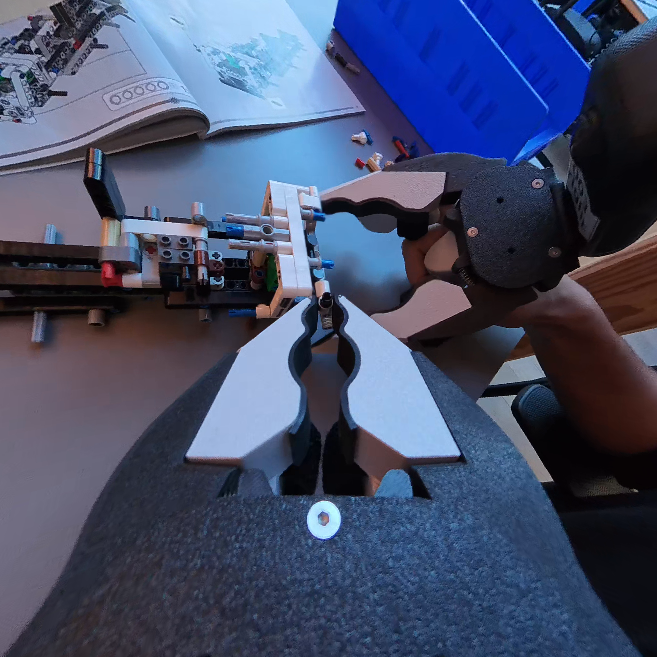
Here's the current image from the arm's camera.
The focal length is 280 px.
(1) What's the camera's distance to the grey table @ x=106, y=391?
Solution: 151 millimeters
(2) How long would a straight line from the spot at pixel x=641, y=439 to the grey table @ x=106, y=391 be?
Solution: 444 millimeters
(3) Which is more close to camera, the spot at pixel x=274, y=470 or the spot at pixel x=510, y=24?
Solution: the spot at pixel x=274, y=470
